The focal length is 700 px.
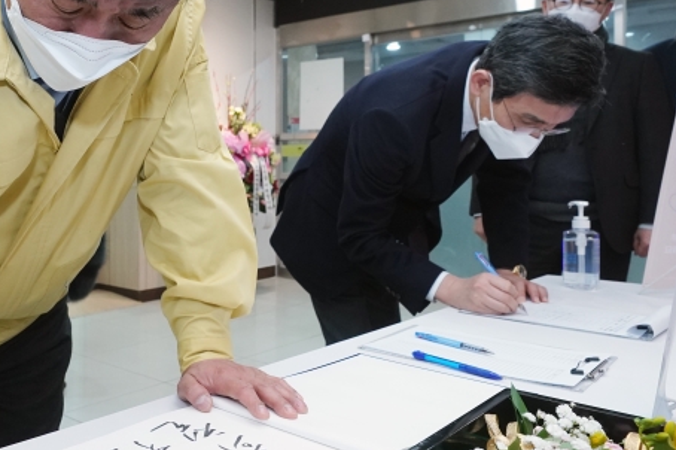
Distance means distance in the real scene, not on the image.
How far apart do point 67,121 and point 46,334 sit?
1.38ft

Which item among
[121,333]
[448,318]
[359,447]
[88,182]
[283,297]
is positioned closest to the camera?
[359,447]

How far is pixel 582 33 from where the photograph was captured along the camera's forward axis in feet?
4.78

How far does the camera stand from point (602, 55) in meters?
1.44

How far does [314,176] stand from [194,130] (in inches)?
28.7

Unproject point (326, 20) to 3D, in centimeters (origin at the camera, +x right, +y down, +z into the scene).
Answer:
(-12, -178, 607)

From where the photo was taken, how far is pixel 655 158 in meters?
2.27

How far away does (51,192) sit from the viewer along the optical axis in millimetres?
828

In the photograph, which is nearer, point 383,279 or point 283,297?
point 383,279

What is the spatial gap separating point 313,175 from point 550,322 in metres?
0.64

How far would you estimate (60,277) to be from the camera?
972 millimetres

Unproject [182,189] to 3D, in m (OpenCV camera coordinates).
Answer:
(-0.23, -0.05, 0.99)

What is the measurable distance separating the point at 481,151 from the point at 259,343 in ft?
7.95

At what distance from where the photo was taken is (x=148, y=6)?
71 cm

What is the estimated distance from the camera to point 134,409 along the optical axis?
83 cm

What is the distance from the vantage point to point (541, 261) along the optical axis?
7.40ft

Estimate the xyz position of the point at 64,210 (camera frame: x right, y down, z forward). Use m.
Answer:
(-0.36, -0.02, 0.86)

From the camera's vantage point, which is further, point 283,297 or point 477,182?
point 283,297

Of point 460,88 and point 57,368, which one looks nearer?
point 57,368

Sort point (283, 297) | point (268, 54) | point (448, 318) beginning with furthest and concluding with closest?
point (268, 54) > point (283, 297) > point (448, 318)

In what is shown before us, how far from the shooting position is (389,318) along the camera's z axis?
5.81 ft

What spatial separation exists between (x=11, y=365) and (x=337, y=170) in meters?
0.89

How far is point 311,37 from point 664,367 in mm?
5684
